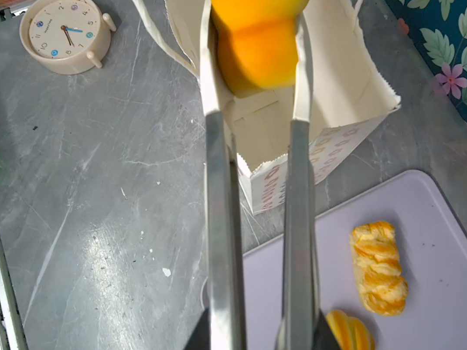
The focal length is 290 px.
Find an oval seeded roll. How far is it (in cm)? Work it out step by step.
Pixel: (380, 283)
Opposite edges: (354, 275), (399, 265)
Span in the image = sqrt((399 - 354)**2 + (275 - 265)**2) = 46 px
Real span ~ 5.8 cm
Depth = focal length * real span / span in the image = 290 * 5.8 / 46 = 36.6 cm
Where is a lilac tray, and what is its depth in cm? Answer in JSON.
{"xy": [450, 343], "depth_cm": 40.2}
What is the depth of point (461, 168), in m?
0.47
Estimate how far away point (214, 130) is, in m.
0.09
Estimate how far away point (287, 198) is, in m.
0.08
